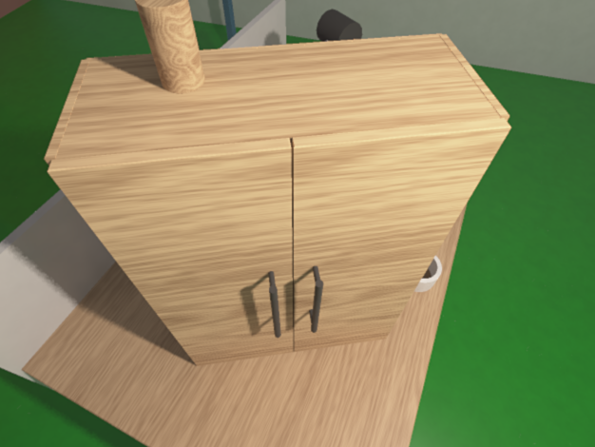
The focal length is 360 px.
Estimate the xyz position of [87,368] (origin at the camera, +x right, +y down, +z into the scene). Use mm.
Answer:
(-438, 303, 760)

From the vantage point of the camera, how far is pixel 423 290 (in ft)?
2.836

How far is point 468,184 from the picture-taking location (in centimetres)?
39.7

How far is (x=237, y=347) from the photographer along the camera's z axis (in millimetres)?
706

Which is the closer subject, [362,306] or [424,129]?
[424,129]

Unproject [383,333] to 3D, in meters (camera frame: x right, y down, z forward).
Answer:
(0.181, 0.231, 0.766)

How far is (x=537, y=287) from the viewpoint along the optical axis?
1584 millimetres

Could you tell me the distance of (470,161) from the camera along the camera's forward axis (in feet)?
1.204

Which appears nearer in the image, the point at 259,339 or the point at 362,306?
the point at 362,306

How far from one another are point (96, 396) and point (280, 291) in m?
0.489

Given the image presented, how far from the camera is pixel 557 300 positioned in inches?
61.02

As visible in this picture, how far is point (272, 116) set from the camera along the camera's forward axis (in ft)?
1.127

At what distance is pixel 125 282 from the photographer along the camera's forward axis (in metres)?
0.879

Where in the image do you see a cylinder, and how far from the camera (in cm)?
(172, 41), 32.3 cm

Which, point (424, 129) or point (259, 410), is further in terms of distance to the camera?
point (259, 410)

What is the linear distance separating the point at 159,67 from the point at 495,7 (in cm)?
272.3

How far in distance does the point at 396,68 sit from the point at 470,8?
254.9 cm

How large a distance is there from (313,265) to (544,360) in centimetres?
137.9
